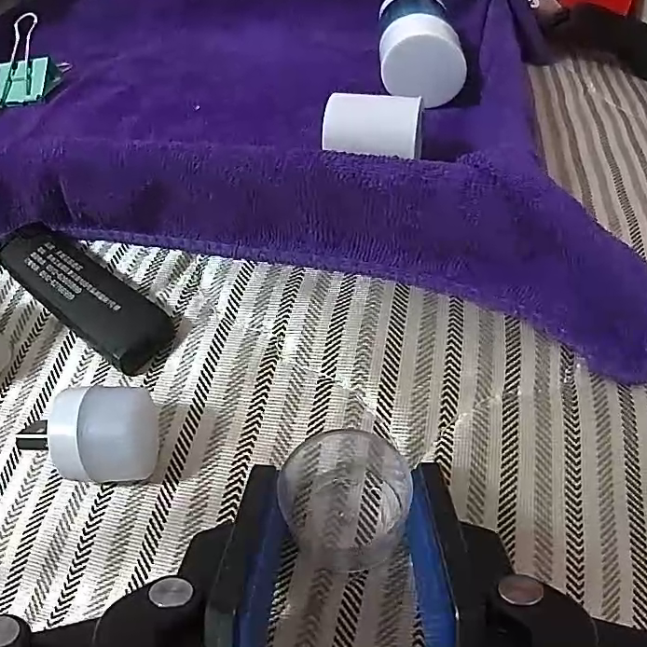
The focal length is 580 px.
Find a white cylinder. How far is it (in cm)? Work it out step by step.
Pixel: (383, 126)
Endpoints: (323, 121), (420, 128)
Size in the image = √((420 − 323)² + (128 − 121)²) = 97 px
Physical size ≈ 3.1 cm
Distance = focal length × physical size / size in the image = 580 × 3.1 / 97 = 18.5 cm
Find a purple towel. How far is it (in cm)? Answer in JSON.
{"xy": [186, 114], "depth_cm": 23.4}
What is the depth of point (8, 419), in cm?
14.1
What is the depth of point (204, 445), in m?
0.136
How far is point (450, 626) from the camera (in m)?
0.074
